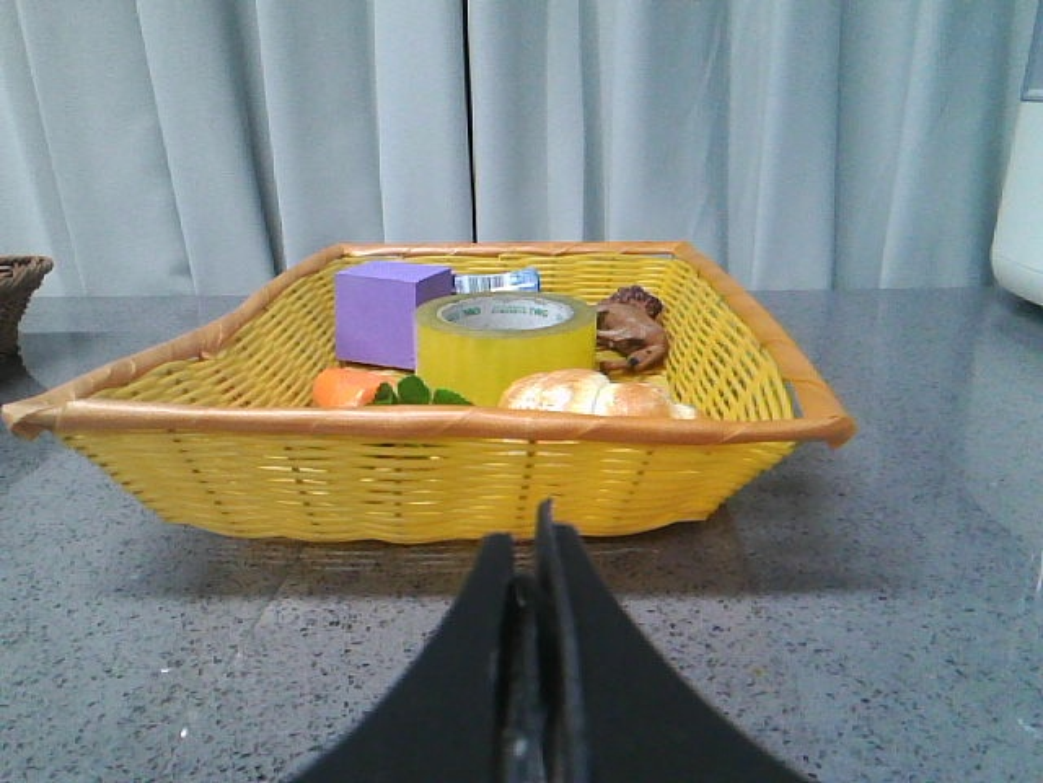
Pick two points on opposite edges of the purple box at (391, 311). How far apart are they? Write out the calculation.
Physical size ≈ 7.2 cm
Opposite edges: (387, 365), (396, 261)
Size in pixels = √((396 − 387)² + (365 − 261)²) = 104 px
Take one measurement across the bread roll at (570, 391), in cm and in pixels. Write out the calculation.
Physical size ≈ 7.4 cm
Opposite edges: (508, 387), (673, 399)
Size in pixels = √((673 − 508)² + (399 − 387)²) = 165 px
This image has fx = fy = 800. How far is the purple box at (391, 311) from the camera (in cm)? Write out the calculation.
Distance = focal length × physical size ÷ size in pixels = 800 × 7.2 ÷ 104 = 55.4 cm
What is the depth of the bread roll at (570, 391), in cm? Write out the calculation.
Distance = focal length × physical size ÷ size in pixels = 800 × 7.4 ÷ 165 = 35.9 cm
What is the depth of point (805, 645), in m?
0.272
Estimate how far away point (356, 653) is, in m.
0.276
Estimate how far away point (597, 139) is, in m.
0.736
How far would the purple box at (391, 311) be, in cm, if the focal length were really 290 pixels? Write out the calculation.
Distance = focal length × physical size ÷ size in pixels = 290 × 7.2 ÷ 104 = 20.1 cm
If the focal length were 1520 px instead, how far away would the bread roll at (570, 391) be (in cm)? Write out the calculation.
Distance = focal length × physical size ÷ size in pixels = 1520 × 7.4 ÷ 165 = 68.2 cm
